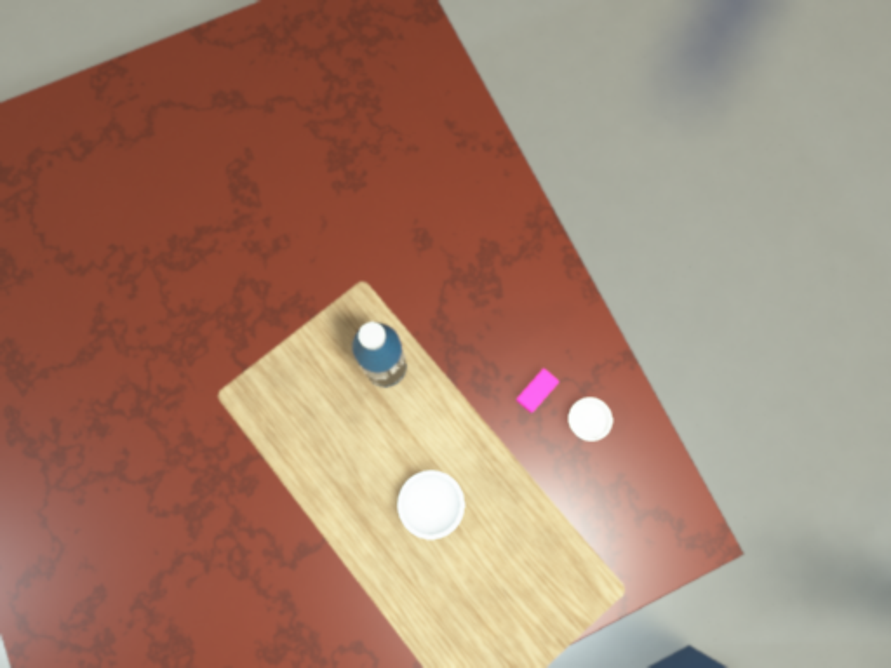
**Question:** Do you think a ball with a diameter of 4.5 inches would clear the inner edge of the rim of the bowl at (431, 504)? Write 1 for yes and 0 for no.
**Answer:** 0

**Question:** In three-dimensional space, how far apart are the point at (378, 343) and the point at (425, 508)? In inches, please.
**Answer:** 10.9

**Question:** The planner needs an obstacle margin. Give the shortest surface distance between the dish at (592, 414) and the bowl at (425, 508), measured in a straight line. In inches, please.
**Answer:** 7.1

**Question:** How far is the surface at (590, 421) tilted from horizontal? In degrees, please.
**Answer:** 0

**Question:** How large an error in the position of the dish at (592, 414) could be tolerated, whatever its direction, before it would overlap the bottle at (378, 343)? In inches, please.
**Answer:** 9.6

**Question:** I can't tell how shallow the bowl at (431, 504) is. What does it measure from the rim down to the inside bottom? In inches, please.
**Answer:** 1.6

